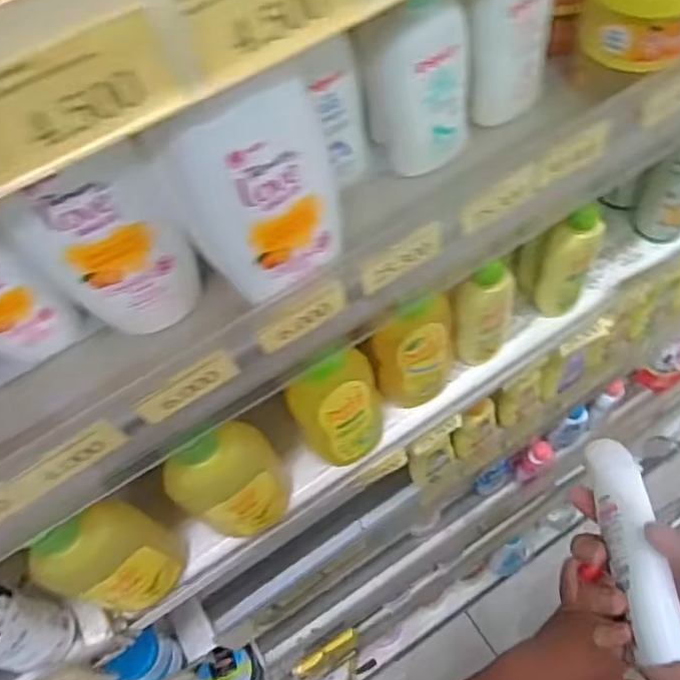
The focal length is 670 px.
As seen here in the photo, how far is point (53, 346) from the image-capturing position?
0.39 metres

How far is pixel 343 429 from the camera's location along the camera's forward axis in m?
0.49

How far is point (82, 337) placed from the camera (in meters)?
0.40

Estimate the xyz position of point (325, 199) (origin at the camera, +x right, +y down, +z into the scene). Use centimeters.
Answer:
(-0.5, -6.7, 33.2)

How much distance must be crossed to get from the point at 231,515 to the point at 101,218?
24.9 centimetres

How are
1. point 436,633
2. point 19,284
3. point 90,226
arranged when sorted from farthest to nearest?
point 436,633 → point 19,284 → point 90,226

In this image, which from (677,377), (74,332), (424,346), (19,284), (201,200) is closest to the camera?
(201,200)

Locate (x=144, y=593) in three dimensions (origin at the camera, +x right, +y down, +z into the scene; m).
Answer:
(-0.135, 0.181, 0.483)

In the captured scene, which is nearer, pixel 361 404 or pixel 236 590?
pixel 361 404

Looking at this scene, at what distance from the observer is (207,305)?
390 mm

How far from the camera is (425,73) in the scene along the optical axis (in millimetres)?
357

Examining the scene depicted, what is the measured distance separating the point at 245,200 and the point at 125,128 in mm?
98

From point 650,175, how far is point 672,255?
80mm

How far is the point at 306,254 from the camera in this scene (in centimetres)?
34.1

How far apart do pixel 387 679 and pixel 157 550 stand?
1137 millimetres

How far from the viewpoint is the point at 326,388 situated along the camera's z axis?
1.467 ft

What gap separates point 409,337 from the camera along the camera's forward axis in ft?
1.54

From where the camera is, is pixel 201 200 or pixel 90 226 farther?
pixel 90 226

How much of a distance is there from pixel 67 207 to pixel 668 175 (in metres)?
0.46

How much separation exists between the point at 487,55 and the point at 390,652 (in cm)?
125.5

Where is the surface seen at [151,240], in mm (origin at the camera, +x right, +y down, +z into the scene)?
(-88, -47, 339)

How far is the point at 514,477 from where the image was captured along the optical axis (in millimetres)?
912
